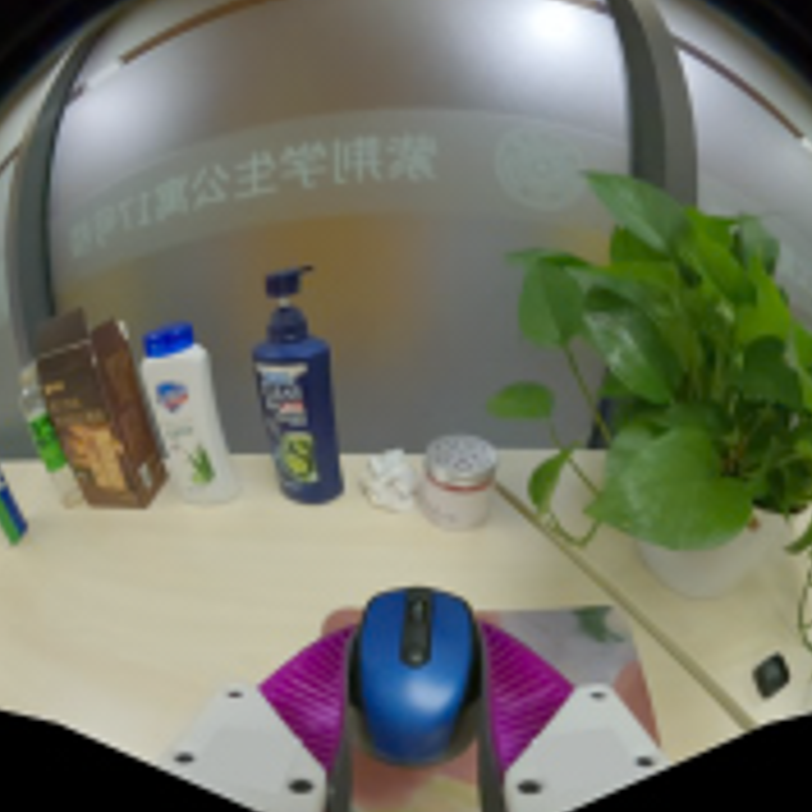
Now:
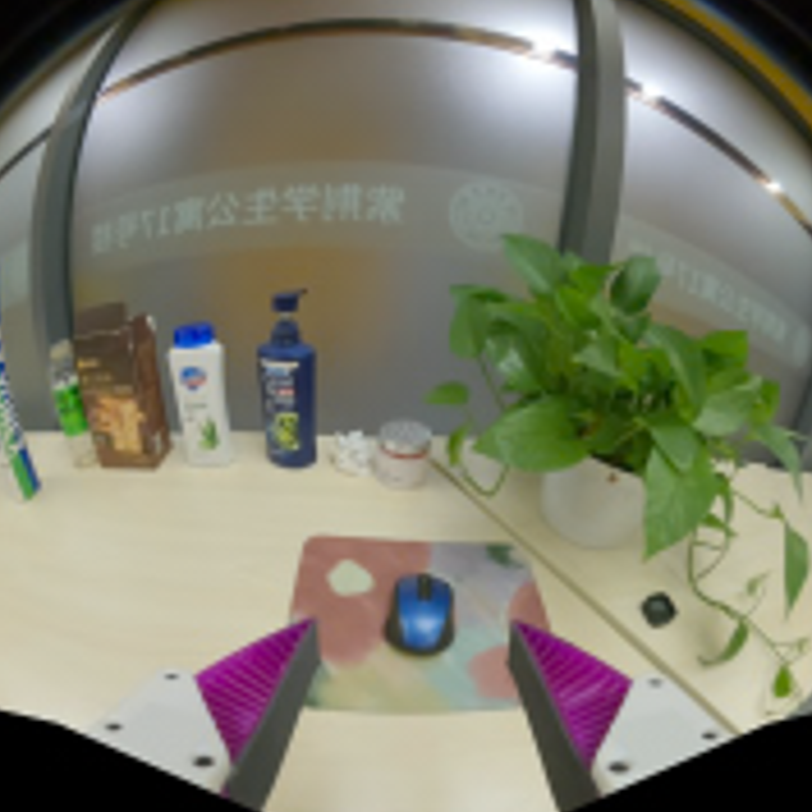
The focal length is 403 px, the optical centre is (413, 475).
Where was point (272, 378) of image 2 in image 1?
[274, 388]
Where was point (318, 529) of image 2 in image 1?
[346, 597]
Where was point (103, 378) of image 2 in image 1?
[71, 403]
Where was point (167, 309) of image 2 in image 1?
[151, 311]
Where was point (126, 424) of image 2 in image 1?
[103, 456]
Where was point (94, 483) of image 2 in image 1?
[82, 525]
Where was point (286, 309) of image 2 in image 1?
[285, 293]
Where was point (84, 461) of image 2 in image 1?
[71, 498]
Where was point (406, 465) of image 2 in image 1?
[463, 499]
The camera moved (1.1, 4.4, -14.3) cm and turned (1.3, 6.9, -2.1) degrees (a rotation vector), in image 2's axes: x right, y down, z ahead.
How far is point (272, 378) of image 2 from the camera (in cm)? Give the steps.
Match in image 1: (274, 388)
Lens distortion: too large to triangulate
Depth by eye: about 47.2 cm
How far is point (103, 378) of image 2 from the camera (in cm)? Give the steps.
Match in image 1: (71, 403)
Lens distortion: too large to triangulate
Depth by eye: about 41.5 cm
